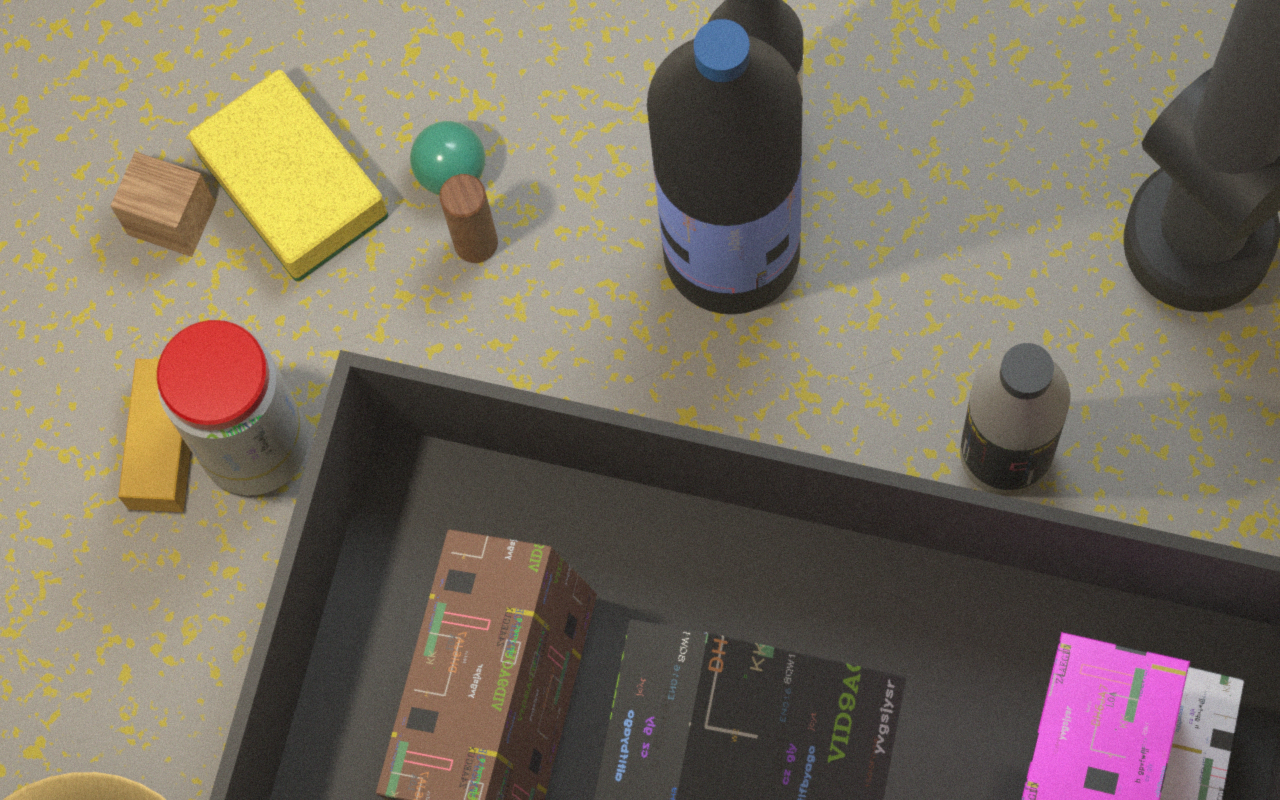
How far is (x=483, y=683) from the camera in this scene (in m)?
1.670

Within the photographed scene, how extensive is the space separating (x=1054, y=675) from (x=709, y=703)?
0.227 m

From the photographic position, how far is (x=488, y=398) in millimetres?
1713

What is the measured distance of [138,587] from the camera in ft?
5.933

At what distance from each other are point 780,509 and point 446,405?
0.217 meters

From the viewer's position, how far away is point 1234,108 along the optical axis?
5.223ft

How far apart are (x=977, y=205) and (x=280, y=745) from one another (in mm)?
557

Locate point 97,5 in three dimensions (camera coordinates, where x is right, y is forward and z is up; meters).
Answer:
(-0.362, 1.933, 0.263)

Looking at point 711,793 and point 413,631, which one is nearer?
point 711,793

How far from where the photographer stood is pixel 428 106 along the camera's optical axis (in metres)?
1.899

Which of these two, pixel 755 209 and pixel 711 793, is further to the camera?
pixel 755 209

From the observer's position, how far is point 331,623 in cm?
179.2

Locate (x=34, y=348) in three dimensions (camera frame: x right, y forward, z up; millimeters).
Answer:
(-388, 1860, 33)

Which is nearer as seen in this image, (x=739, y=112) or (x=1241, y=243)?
(x=739, y=112)

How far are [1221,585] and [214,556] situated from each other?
0.617m

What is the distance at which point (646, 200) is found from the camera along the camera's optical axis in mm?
1872

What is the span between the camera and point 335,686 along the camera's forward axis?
1.780 m
